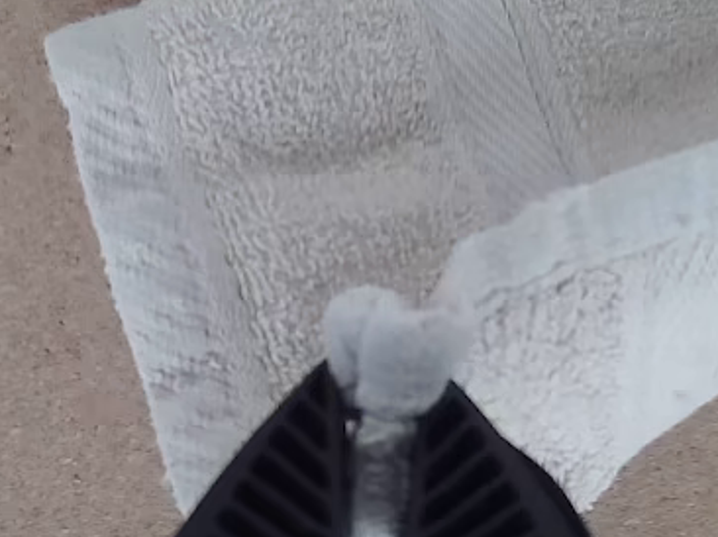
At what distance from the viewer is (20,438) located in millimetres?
215

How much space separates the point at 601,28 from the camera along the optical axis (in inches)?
8.01

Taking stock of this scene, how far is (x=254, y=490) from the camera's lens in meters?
0.12

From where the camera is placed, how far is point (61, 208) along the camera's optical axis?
22.0cm

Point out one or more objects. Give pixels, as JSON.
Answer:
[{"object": "towel", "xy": [295, 73]}]

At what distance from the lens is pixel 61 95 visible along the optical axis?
0.22m

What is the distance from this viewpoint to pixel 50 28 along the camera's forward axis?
0.732 feet

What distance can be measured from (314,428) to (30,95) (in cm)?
12.6

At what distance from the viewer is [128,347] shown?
0.22 metres

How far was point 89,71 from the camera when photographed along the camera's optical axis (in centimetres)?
21.1

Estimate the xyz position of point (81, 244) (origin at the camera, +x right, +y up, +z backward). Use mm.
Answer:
(-58, 5, -220)

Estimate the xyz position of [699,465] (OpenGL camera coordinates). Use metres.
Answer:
(0.077, -0.044, -0.232)
